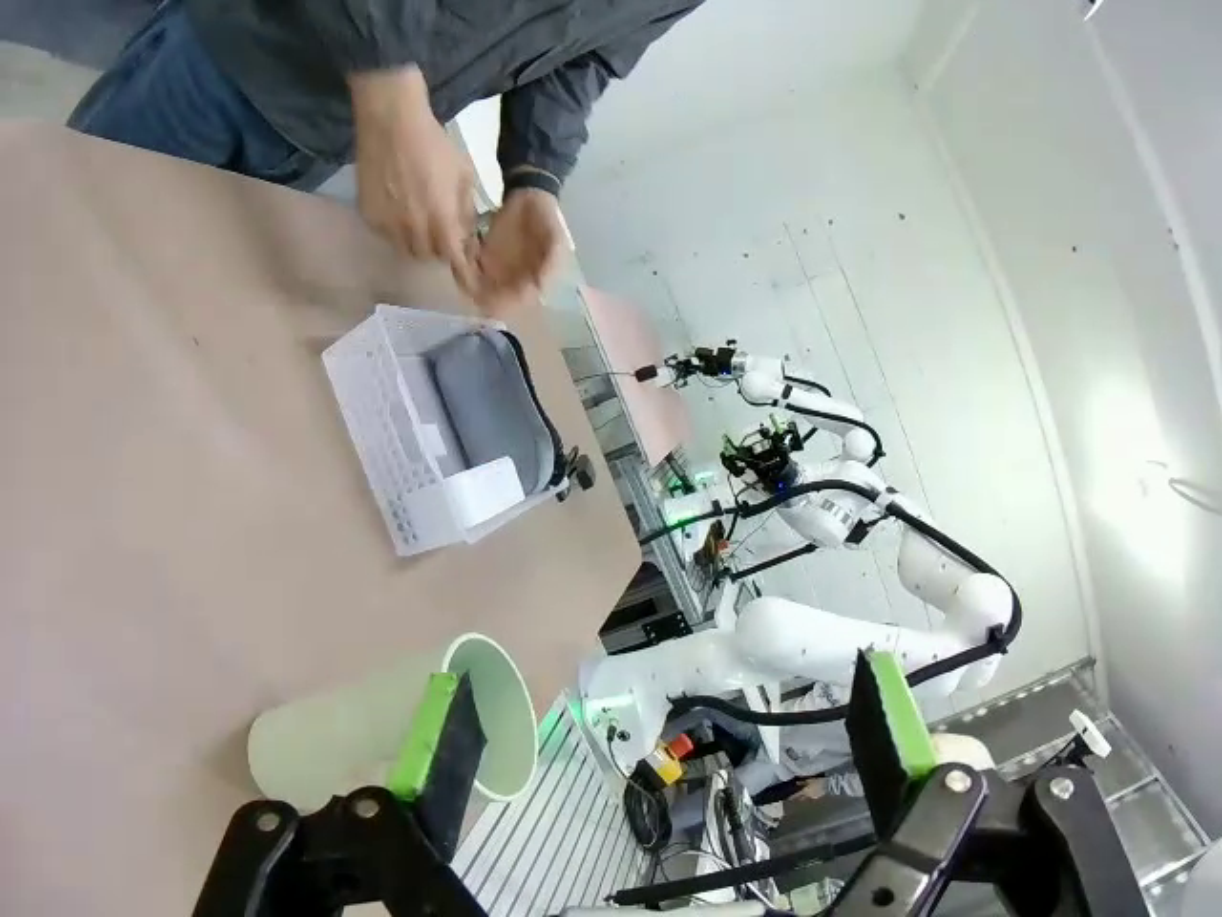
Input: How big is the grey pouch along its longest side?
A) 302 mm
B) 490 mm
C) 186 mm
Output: C
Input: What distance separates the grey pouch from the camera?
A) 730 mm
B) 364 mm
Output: A
